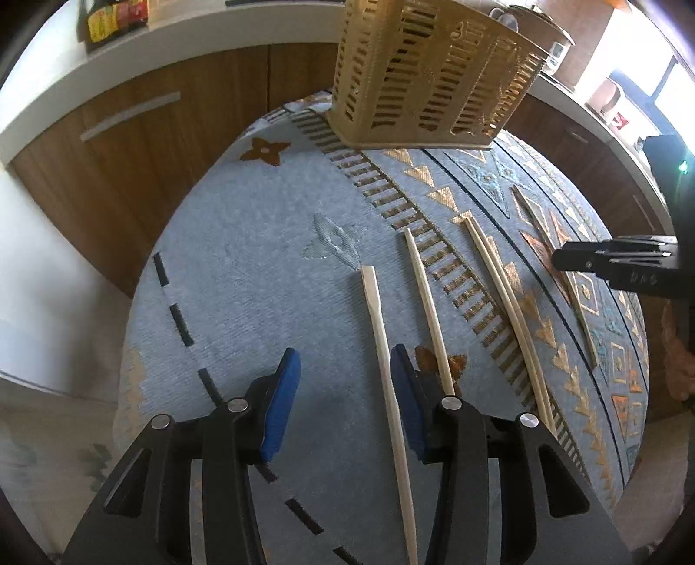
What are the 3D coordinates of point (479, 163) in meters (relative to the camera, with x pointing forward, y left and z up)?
(0.227, -0.134, 0.126)

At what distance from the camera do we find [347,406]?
4.92 inches

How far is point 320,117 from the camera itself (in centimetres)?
21.3

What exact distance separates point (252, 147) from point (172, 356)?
16.4cm

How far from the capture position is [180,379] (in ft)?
0.376

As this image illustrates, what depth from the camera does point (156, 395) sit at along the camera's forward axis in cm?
10.8

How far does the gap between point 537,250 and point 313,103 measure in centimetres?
27.5

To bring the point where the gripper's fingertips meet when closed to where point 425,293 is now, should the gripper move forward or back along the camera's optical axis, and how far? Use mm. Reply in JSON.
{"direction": "forward", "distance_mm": 23}

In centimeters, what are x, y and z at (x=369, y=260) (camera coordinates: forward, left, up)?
(15.9, -1.3, 1.7)

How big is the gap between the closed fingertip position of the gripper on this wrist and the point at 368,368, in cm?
1.4

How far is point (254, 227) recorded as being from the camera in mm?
156

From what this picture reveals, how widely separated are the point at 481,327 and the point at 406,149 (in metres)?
0.163

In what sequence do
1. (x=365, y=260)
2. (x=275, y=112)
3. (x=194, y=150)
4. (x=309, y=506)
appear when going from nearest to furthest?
1. (x=309, y=506)
2. (x=365, y=260)
3. (x=275, y=112)
4. (x=194, y=150)

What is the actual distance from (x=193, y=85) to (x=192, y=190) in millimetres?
165

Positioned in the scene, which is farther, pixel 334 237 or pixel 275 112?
pixel 275 112

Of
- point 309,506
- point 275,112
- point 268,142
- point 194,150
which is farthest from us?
point 194,150

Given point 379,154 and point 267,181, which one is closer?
point 267,181

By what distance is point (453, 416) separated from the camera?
0.068 metres

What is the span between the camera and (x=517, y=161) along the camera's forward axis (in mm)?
252

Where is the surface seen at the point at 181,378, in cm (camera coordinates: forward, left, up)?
(11.5, 8.7, -4.7)

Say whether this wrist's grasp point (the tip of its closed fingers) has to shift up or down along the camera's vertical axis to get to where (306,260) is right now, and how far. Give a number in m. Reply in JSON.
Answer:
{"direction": "up", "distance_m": 0.051}

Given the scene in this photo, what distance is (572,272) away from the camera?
0.195 m

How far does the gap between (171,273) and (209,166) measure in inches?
9.82

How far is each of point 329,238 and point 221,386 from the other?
0.343 ft

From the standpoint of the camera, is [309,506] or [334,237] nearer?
[309,506]

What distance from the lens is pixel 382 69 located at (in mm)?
134

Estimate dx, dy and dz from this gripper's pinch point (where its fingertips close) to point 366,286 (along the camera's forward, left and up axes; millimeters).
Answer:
(19, -11, 36)
